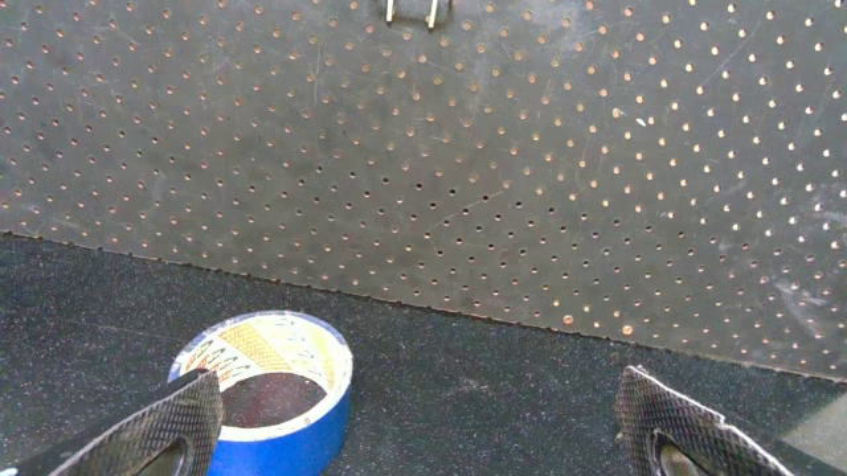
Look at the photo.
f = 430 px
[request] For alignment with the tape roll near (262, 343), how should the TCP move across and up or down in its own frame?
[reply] left by 0.099 m; down by 0.105 m
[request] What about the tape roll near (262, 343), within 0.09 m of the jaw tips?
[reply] no
